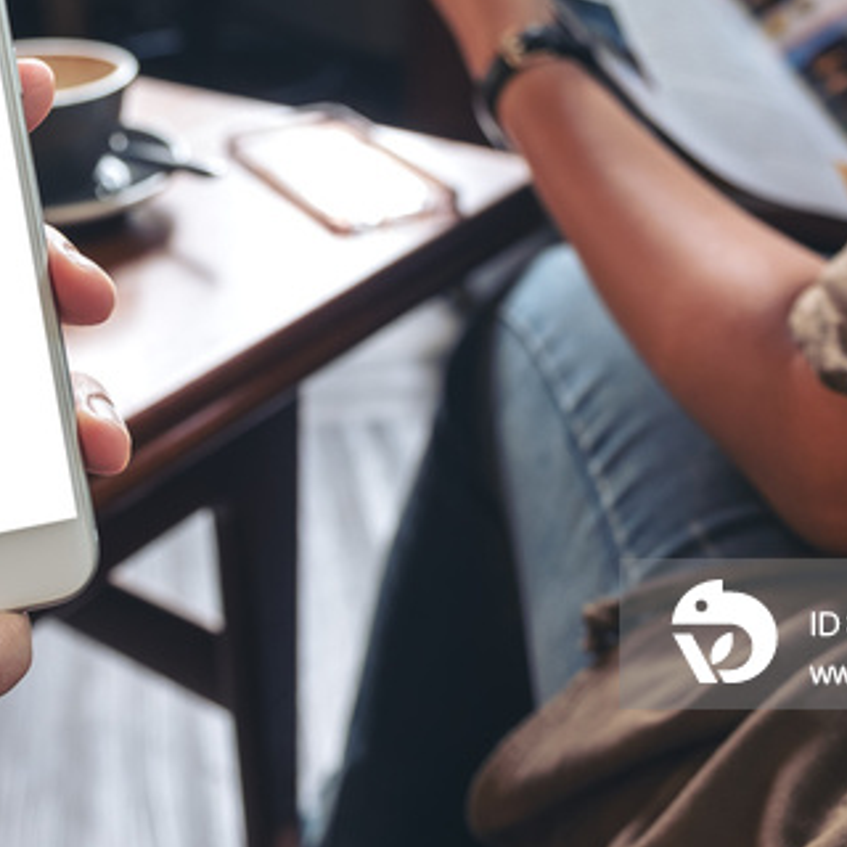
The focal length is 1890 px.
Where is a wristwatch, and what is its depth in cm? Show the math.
Position in the image: (520, 62)
Edges: (477, 109), (567, 27)
Size in pixels = sqrt((567 - 477)**2 + (109 - 27)**2) = 122 px
Physical size ~ 4.7 cm
Depth = focal length * physical size / size in pixels = 1890 * 4.7 / 122 = 72.8 cm
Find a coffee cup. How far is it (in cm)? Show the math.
Position in the image: (78, 112)
Edges: (62, 202), (91, 41)
Size in pixels = sqrt((91 - 62)**2 + (202 - 41)**2) = 164 px
Physical size ~ 6.2 cm
Depth = focal length * physical size / size in pixels = 1890 * 6.2 / 164 = 71.5 cm
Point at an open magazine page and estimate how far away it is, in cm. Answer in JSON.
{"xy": [660, 14], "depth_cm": 81.0}
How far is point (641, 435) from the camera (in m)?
0.720
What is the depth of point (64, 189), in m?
0.719
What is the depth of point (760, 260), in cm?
67.0
